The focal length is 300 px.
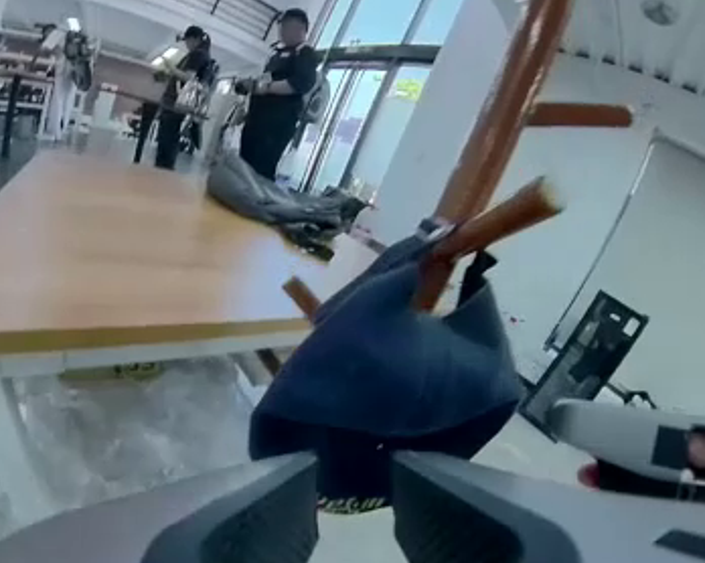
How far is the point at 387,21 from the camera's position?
411.7cm

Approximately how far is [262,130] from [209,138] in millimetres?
5297

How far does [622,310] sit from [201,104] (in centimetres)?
320.7

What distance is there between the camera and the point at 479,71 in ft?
9.203

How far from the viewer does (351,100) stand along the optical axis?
181.58 inches

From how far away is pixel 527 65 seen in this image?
15.6 centimetres

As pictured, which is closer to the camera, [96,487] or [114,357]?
[114,357]

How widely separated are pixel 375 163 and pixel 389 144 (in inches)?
12.84

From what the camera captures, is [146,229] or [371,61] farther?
[371,61]

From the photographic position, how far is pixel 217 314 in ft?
1.151

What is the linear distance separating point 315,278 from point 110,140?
354.3 centimetres

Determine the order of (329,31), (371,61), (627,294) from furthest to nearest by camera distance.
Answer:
(329,31)
(371,61)
(627,294)

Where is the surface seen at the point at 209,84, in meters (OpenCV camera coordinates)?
(-1.463, -2.051, 2.712)

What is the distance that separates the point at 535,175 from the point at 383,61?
3.129 meters

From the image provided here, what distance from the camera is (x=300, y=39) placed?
6.451 ft

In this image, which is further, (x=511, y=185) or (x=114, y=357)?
(x=511, y=185)

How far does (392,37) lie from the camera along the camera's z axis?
4056 mm

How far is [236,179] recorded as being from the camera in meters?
0.833

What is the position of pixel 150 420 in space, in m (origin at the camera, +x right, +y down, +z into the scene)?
(-0.762, 0.512, 0.962)

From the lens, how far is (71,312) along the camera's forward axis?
0.768 feet

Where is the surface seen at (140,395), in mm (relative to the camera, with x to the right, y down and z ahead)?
(-845, 445, 1026)

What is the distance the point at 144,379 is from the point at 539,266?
9.635 ft

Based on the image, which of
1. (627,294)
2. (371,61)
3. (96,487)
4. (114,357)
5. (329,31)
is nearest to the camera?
(114,357)
